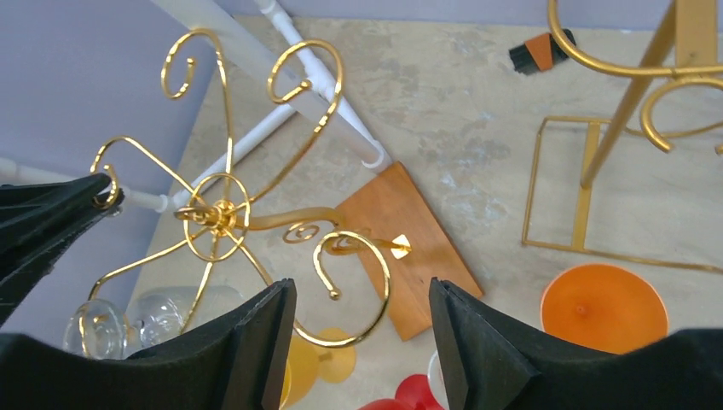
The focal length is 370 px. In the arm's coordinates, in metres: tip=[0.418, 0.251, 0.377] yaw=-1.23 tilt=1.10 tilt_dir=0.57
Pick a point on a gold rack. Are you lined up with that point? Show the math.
Gold rack: at (686, 30)
Where the gripper would land if it went straight down: (478, 291)
Error right in the picture ~ 0.128 m
Error up in the picture ~ 0.094 m
Picture right, in the arm's axes = (cos(yaw), sin(yaw)) = (cos(-1.23), sin(-1.23)) = (0.334, -0.942)
Picture up, in the arm's axes = (-sin(yaw), cos(yaw)) = (0.942, 0.334)
Move = error right * picture right + error up * picture up = 0.128 * (0.334, -0.942) + 0.094 * (0.942, 0.334) = (0.131, -0.089) m
New position = tip + move = (0.418, 0.251) + (0.131, -0.089) = (0.549, 0.162) m
Distance to move = sqrt(0.131**2 + (-0.089)**2) = 0.158 m
Lined up (within 0.02 m)? 0.158 >= 0.02, so no
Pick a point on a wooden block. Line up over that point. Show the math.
Wooden block: at (384, 208)
Where the gripper would land if it went straight down: (478, 291)
Error right in the picture ~ -0.117 m
Error up in the picture ~ 0.114 m
Picture right, in the arm's axes = (cos(yaw), sin(yaw)) = (cos(-1.23), sin(-1.23)) = (0.334, -0.942)
Picture up, in the arm's axes = (-sin(yaw), cos(yaw)) = (0.942, 0.334)
Move = error right * picture right + error up * picture up = -0.117 * (0.334, -0.942) + 0.114 * (0.942, 0.334) = (0.068, 0.148) m
New position = tip + move = (0.418, 0.251) + (0.068, 0.148) = (0.486, 0.399) m
Distance to move = sqrt(0.068**2 + 0.148**2) = 0.163 m
Lined up to begin with (within 0.02 m)? 0.163 >= 0.02, so no
